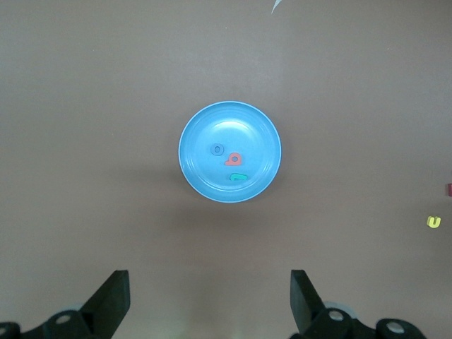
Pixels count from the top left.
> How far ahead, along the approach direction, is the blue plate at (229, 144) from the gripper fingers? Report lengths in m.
Estimated 0.388m.
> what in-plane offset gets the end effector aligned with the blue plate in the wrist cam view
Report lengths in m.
Shift it 0.013m to the right and 0.084m up.
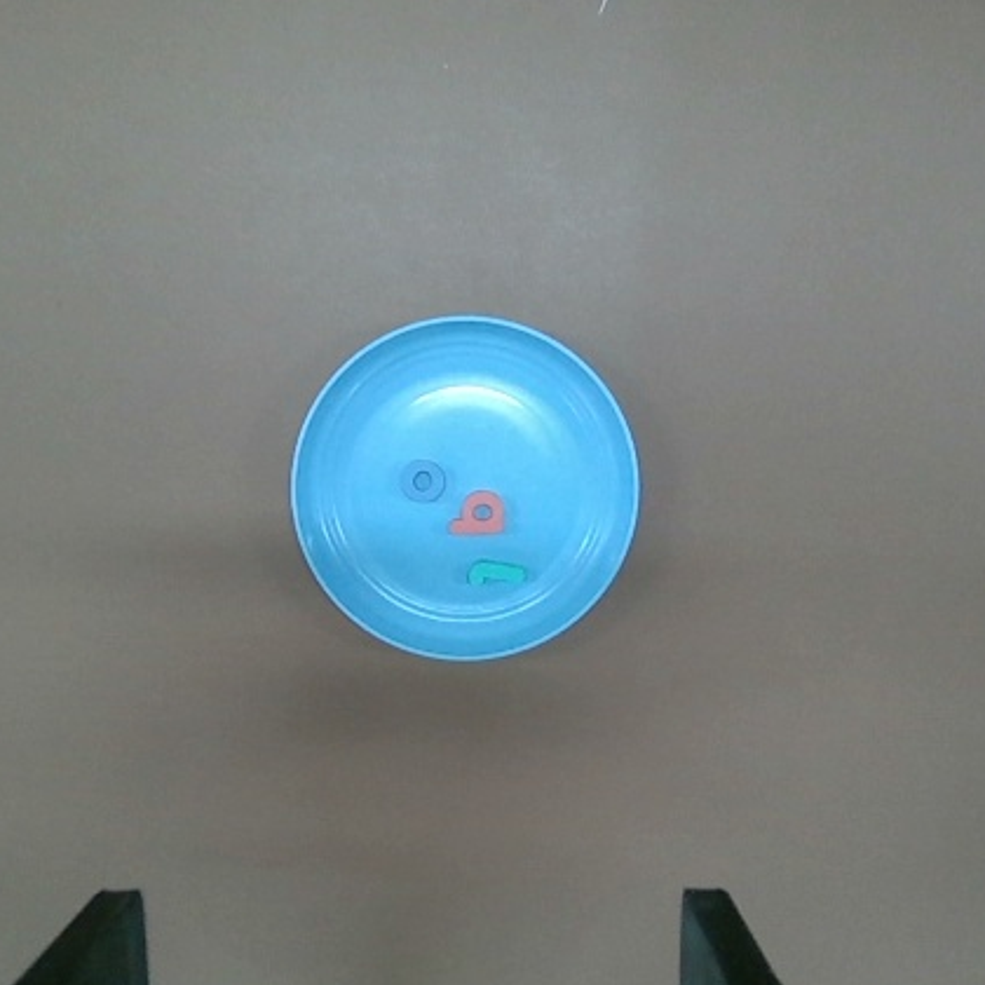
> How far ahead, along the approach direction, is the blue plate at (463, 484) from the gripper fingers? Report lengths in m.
Estimated 0.380m.
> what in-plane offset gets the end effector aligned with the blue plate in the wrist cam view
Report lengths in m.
Shift it 0.003m to the right and 0.077m up.
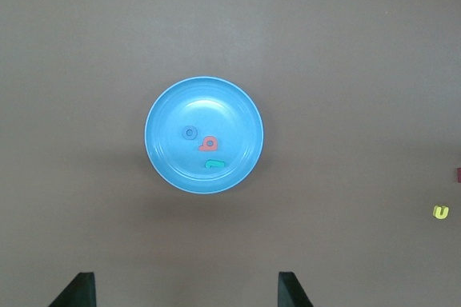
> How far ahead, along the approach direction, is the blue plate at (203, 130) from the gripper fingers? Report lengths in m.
Estimated 0.378m.
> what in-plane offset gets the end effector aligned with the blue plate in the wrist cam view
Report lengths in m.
Shift it 0.003m to the right and 0.083m up.
